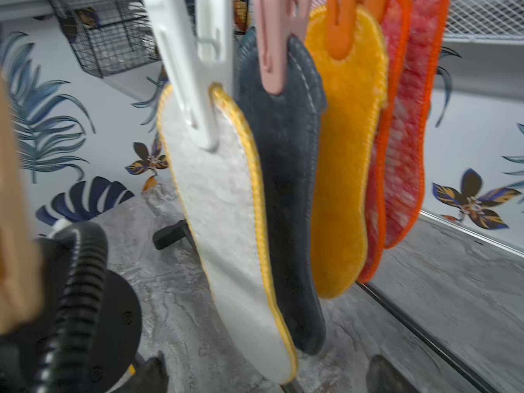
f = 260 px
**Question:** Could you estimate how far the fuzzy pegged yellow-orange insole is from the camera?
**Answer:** 13.6cm.

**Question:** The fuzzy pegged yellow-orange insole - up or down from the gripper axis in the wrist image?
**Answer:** Up.

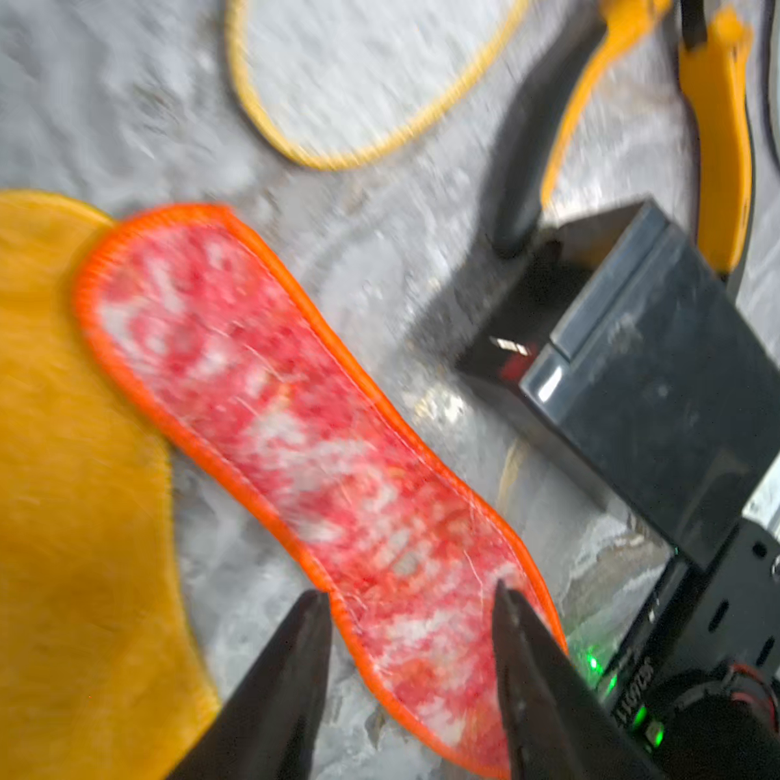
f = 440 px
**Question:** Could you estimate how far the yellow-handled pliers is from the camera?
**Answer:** 14.6cm.

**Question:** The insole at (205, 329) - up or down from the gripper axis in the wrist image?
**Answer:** Up.

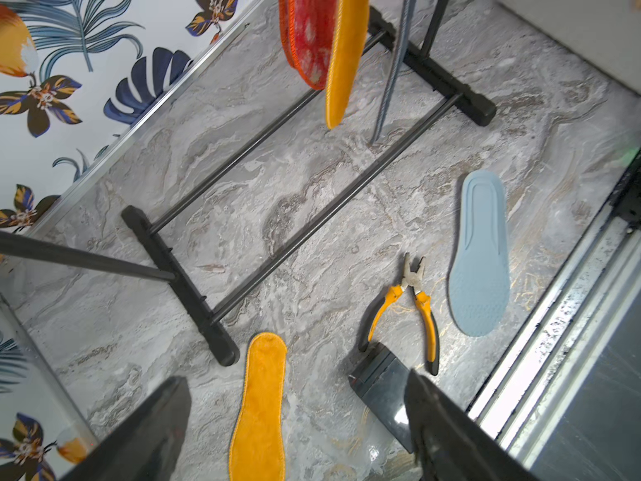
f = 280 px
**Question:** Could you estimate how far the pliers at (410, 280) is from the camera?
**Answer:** 41.9cm.

